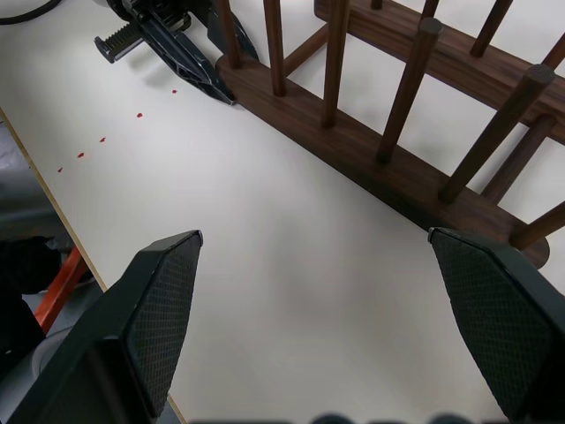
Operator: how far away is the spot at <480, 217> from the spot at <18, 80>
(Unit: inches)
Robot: 13.0 inches.
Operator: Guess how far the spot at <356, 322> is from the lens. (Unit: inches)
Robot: 7.0 inches.
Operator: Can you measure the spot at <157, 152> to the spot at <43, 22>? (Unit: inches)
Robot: 6.9 inches.
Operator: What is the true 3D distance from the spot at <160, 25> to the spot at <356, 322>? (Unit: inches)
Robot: 8.8 inches.
